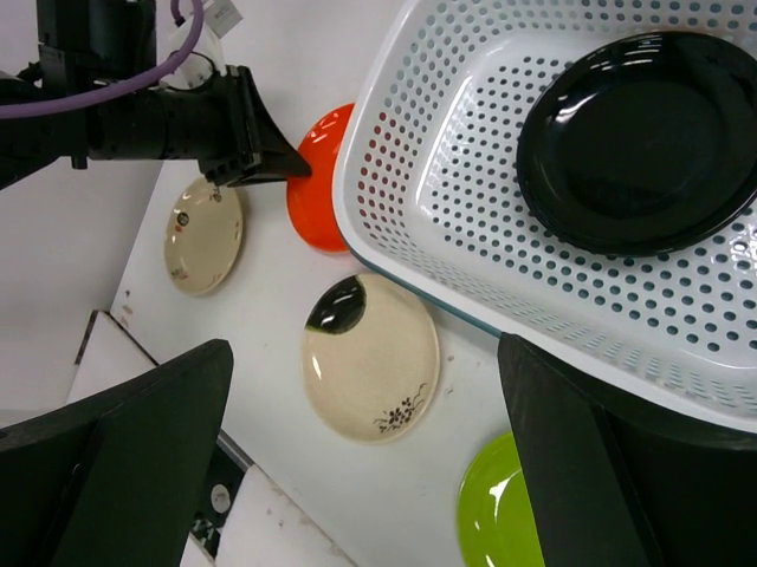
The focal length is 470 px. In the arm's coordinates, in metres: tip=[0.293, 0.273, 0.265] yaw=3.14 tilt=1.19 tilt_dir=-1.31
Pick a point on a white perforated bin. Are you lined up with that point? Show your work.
White perforated bin: at (432, 212)
Going straight down, the gripper lands at: (551, 374)
Gap right in the image ≈ -0.086 m
Gap up in the image ≈ 0.143 m
Image right, in the arm's axes = (cos(yaw), sin(yaw)) = (cos(3.14), sin(3.14)) = (-1.000, 0.002)
Image up, in the arm's axes = (-sin(yaw), cos(yaw)) = (-0.002, -1.000)
Move = gap right × image right + gap up × image up = -0.086 × (-1.000, 0.002) + 0.143 × (-0.002, -1.000) = (0.086, -0.143) m
Target = tip + move = (0.293, 0.273) + (0.086, -0.143) = (0.379, 0.130) m
Distance to move = √(0.086² + (-0.143)²) = 0.167 m
Lined up (within 0.02 m)? 0.167 ≥ 0.02, so no
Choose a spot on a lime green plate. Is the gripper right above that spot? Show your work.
Lime green plate: at (498, 536)
Going straight down, the gripper lands at: (551, 374)
Gap right in the image ≈ -0.049 m
Gap up in the image ≈ -0.115 m
Image right, in the arm's axes = (cos(yaw), sin(yaw)) = (cos(3.14), sin(3.14)) = (-1.000, 0.002)
Image up, in the arm's axes = (-sin(yaw), cos(yaw)) = (-0.002, -1.000)
Move = gap right × image right + gap up × image up = -0.049 × (-1.000, 0.002) + (-0.115) × (-0.002, -1.000) = (0.049, 0.115) m
Target = tip + move = (0.293, 0.273) + (0.049, 0.115) = (0.342, 0.388) m
Distance to move = √(0.049² + 0.115²) = 0.125 m
Lined up (within 0.02 m)? 0.125 ≥ 0.02, so no
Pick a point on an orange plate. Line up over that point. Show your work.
Orange plate: at (309, 194)
Going straight down, the gripper lands at: (551, 374)
Gap right in the image ≈ -0.227 m
Gap up in the image ≈ 0.196 m
Image right, in the arm's axes = (cos(yaw), sin(yaw)) = (cos(3.14), sin(3.14)) = (-1.000, 0.002)
Image up, in the arm's axes = (-sin(yaw), cos(yaw)) = (-0.002, -1.000)
Move = gap right × image right + gap up × image up = -0.227 × (-1.000, 0.002) + 0.196 × (-0.002, -1.000) = (0.227, -0.196) m
Target = tip + move = (0.293, 0.273) + (0.227, -0.196) = (0.520, 0.077) m
Distance to move = √(0.227² + (-0.196)²) = 0.300 m
Lined up before moving (within 0.02 m)? 0.300 ≥ 0.02, so no
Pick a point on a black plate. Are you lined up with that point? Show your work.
Black plate: at (636, 147)
Going straight down, the gripper lands at: (551, 374)
Gap right in the image ≈ 0.076 m
Gap up in the image ≈ 0.144 m
Image right, in the arm's axes = (cos(yaw), sin(yaw)) = (cos(3.14), sin(3.14)) = (-1.000, 0.002)
Image up, in the arm's axes = (-sin(yaw), cos(yaw)) = (-0.002, -1.000)
Move = gap right × image right + gap up × image up = 0.076 × (-1.000, 0.002) + 0.144 × (-0.002, -1.000) = (-0.076, -0.144) m
Target = tip + move = (0.293, 0.273) + (-0.076, -0.144) = (0.217, 0.129) m
Distance to move = √((-0.076)² + (-0.144)²) = 0.163 m
Lined up (within 0.02 m)? 0.163 ≥ 0.02, so no
